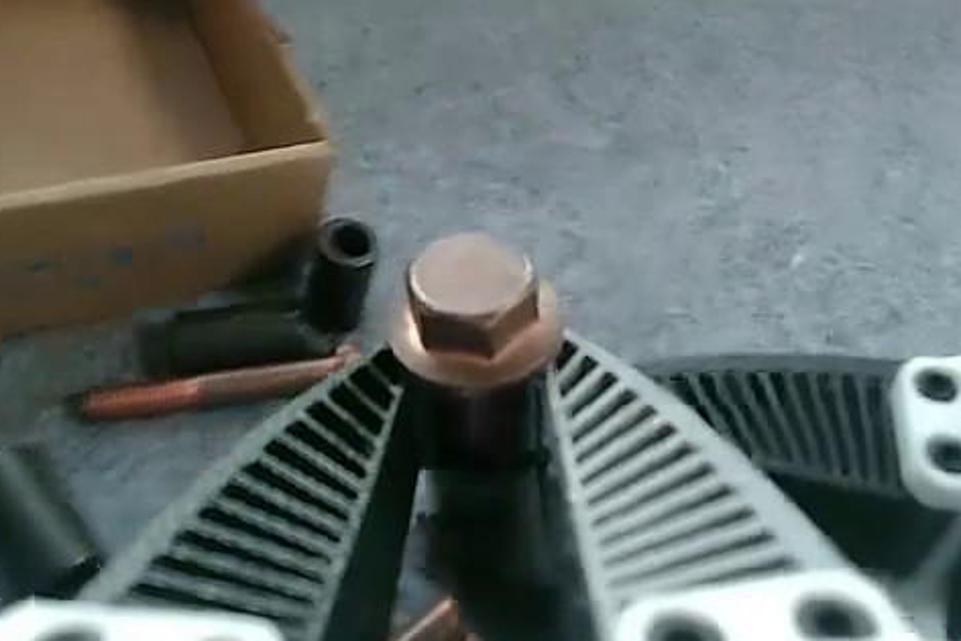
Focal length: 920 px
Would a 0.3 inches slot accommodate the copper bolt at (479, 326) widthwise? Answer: No.
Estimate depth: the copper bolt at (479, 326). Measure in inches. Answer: Close to 4.0 inches.
